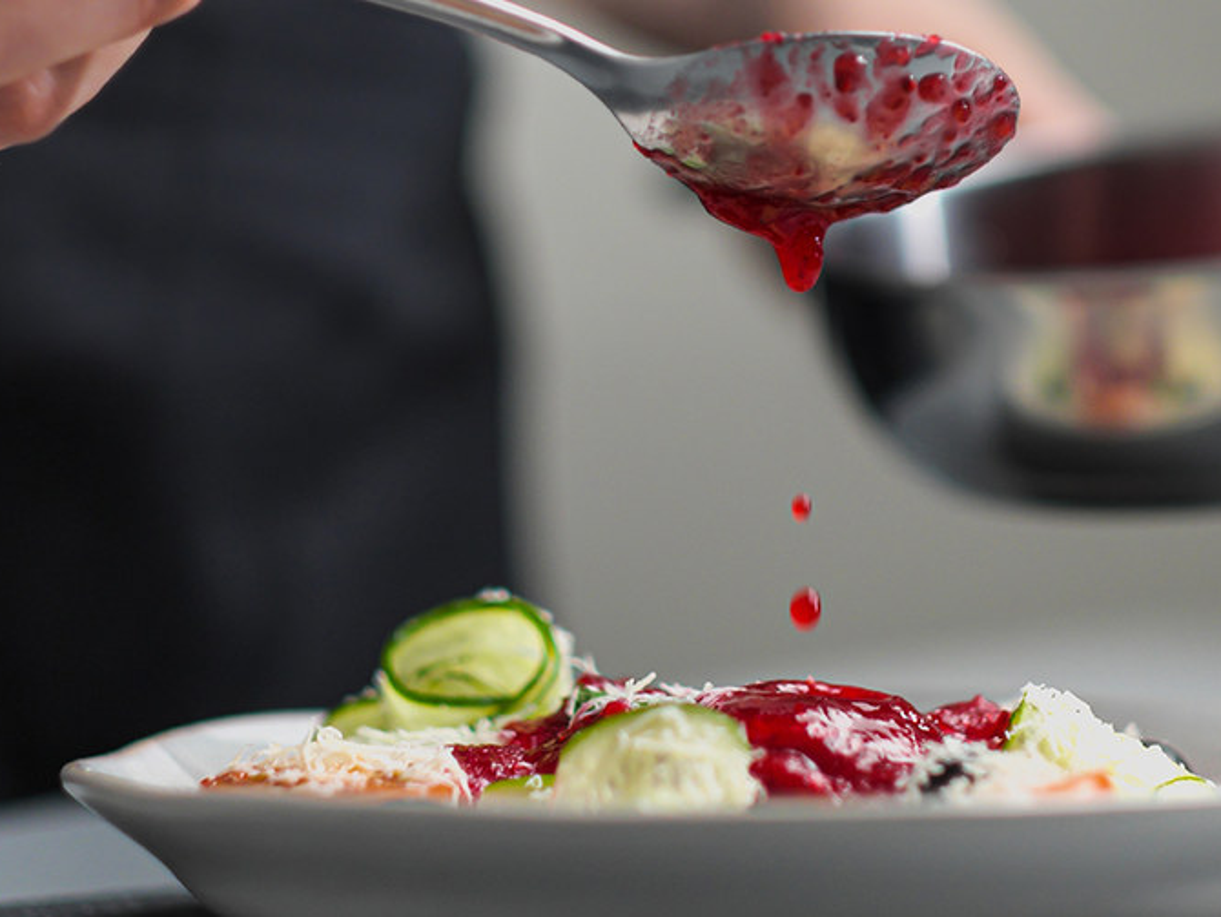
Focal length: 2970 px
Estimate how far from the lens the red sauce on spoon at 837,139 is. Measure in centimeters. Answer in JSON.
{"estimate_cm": 47.7}
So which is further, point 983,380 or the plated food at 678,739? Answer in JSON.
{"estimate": "point 983,380"}
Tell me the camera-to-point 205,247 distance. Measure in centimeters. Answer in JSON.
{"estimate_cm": 77.7}
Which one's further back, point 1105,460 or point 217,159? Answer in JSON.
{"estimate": "point 217,159"}
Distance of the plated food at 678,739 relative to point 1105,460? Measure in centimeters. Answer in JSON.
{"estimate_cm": 20.0}
